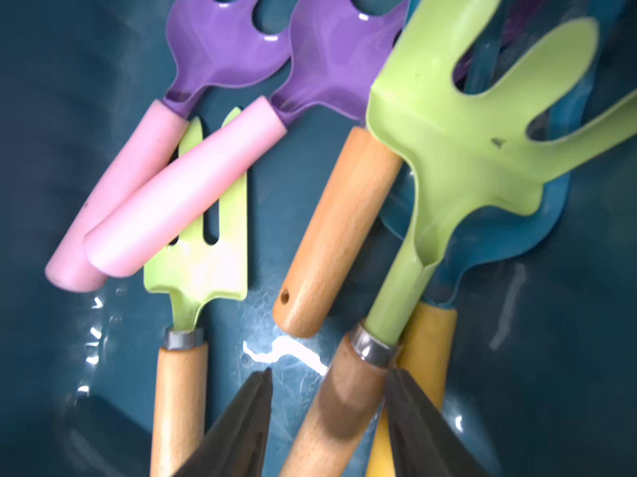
When the surface at (x=147, y=311) and the surface at (x=241, y=461) are compared by distance to the camera, the closer is the surface at (x=241, y=461).
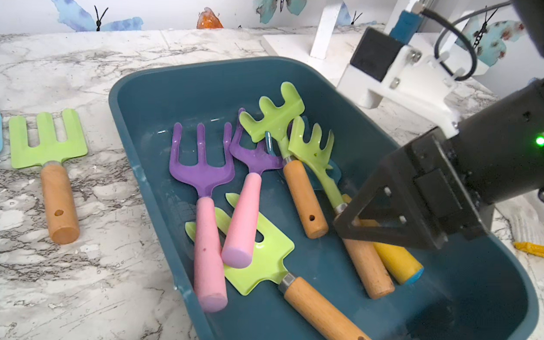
When the surface at (x=412, y=224) and the surface at (x=513, y=65) are compared by distance to the camera, the closer is the surface at (x=412, y=224).
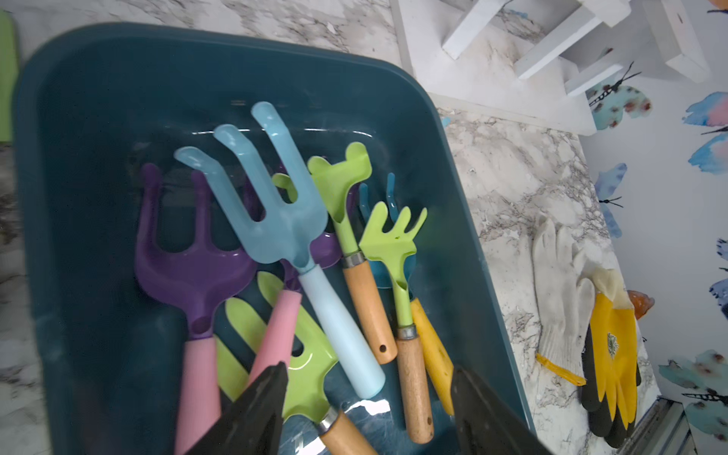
When the surface at (x=636, y=122) and the surface at (x=520, y=215) are compared by distance to the camera, the closer is the surface at (x=520, y=215).
